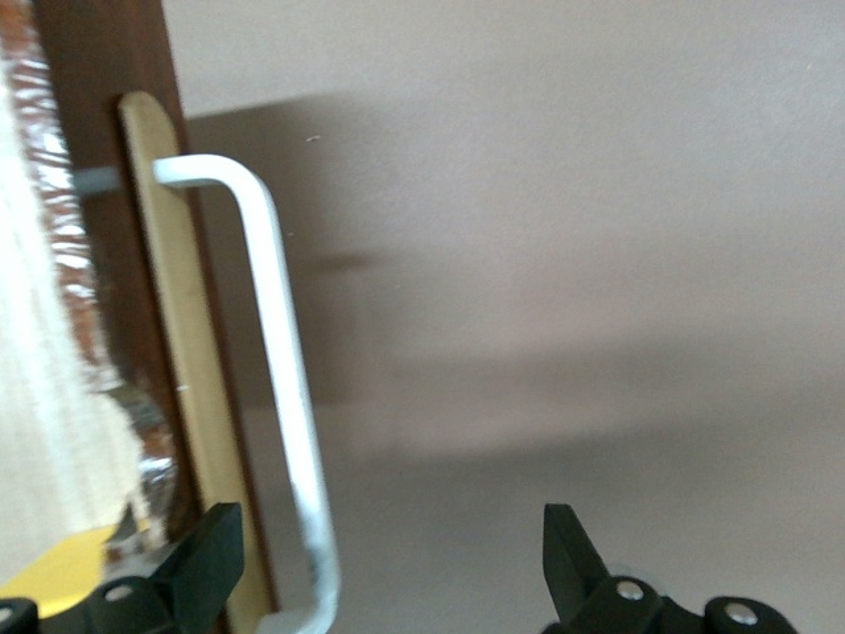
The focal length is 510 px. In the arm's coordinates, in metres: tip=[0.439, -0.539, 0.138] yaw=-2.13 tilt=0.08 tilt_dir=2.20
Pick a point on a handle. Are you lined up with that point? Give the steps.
Handle: pixel (194, 171)
Spot straight below the gripper: (417, 386)
Error right in the picture ≈ -0.059 m
Error up in the picture ≈ 0.109 m
Picture right, in the arm's axes = (cos(yaw), sin(yaw)) = (cos(-2.13), sin(-2.13)) = (-0.531, -0.848)
Picture up, in the arm's axes = (-sin(yaw), cos(yaw)) = (0.848, -0.531)
Move = error right × picture right + error up × picture up = -0.059 × (-0.531, -0.848) + 0.109 × (0.848, -0.531) = (0.124, -0.008) m
Goal = tip + move = (0.439, -0.539) + (0.124, -0.008) = (0.563, -0.547) m
Length of the move = √(0.124² + (-0.008)²) = 0.124 m
Lined up (within 0.02 m)? 0.124 ≥ 0.02, so no
